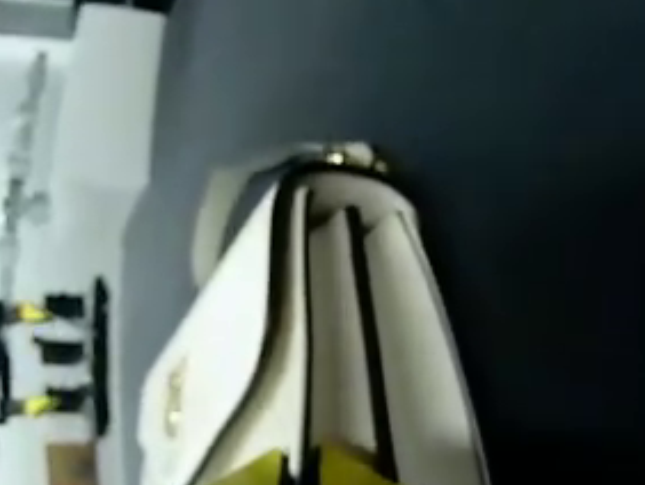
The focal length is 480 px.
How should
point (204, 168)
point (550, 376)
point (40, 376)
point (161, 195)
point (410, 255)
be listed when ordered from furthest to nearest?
point (40, 376) → point (161, 195) → point (204, 168) → point (410, 255) → point (550, 376)

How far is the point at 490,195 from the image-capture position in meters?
0.123

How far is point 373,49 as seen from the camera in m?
0.178

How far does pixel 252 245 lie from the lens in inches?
5.55

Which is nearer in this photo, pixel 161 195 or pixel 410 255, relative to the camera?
pixel 410 255

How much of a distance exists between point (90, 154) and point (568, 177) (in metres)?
0.651

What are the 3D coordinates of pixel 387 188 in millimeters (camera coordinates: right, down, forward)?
(20, -16, 146)

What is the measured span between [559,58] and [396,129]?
6.7 cm

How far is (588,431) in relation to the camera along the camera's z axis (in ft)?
0.293

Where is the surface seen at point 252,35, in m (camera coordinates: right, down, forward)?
(-0.046, -0.142, 0.309)

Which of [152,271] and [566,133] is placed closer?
[566,133]

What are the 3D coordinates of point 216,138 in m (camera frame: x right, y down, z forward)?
(-0.080, -0.080, 0.358)

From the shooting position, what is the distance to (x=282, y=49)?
0.856ft

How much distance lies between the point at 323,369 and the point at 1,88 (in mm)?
3599

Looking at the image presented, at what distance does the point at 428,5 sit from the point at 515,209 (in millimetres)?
81

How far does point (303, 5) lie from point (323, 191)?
14.9 cm

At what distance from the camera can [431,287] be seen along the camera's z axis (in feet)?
0.434

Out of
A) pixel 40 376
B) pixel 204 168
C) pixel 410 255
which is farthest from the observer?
pixel 40 376

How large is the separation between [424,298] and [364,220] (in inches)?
1.34

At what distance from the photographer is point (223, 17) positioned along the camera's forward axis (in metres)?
0.393

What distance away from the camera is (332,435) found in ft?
0.382

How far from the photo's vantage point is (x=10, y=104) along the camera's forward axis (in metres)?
2.732

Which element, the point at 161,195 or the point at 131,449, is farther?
the point at 131,449
